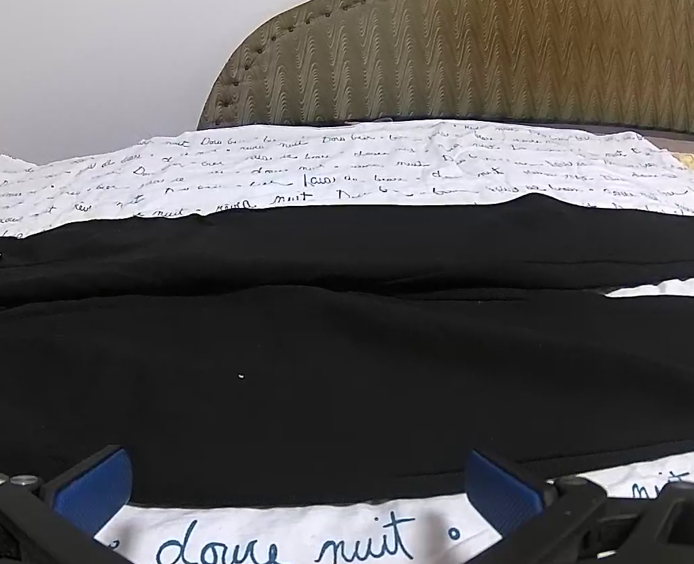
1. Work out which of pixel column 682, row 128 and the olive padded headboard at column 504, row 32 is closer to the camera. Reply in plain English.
Between pixel column 682, row 128 and the olive padded headboard at column 504, row 32, the one closer to the camera is the olive padded headboard at column 504, row 32.
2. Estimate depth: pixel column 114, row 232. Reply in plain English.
The distance from the camera to pixel column 114, row 232 is 0.394 metres.
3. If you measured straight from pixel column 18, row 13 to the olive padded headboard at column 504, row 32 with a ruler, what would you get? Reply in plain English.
The olive padded headboard at column 504, row 32 lies at a distance from pixel column 18, row 13 of about 1.234 metres.
